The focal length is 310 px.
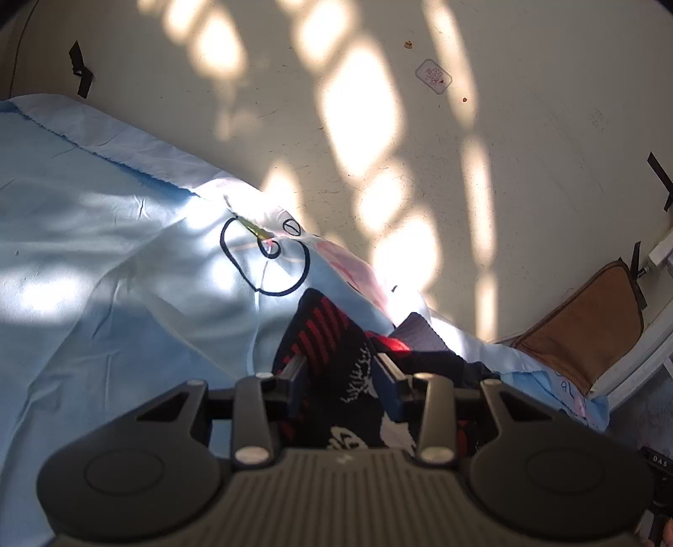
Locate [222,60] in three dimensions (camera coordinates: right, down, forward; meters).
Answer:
(-0.114, -0.214, 0.220)

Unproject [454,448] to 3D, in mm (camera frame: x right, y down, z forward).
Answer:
(25, 37, 61)

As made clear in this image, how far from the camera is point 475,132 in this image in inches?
10.50

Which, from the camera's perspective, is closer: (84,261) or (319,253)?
(84,261)

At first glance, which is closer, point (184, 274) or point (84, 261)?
point (84, 261)

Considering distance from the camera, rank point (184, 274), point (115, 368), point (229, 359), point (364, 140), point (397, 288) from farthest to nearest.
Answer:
point (397, 288), point (364, 140), point (184, 274), point (229, 359), point (115, 368)

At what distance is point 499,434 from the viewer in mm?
62

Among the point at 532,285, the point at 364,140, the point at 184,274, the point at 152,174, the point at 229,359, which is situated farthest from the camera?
the point at 532,285

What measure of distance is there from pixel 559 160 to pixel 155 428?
1.338ft

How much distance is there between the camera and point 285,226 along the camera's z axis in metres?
0.29

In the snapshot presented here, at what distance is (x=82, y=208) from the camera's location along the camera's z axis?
145 mm

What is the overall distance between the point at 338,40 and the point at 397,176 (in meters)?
0.15

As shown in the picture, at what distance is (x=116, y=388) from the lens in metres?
0.10

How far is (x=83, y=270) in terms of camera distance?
119 millimetres

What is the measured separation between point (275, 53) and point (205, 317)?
23.9 centimetres

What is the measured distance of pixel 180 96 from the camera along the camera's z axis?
0.24 metres

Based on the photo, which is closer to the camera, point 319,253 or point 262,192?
point 319,253

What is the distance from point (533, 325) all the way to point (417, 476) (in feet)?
1.53

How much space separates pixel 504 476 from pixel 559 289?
0.44m

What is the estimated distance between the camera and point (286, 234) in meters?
0.27

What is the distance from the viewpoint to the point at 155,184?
214mm

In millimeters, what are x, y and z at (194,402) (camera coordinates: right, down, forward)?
(-43, 33, 78)

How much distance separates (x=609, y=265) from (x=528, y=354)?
19.6 centimetres
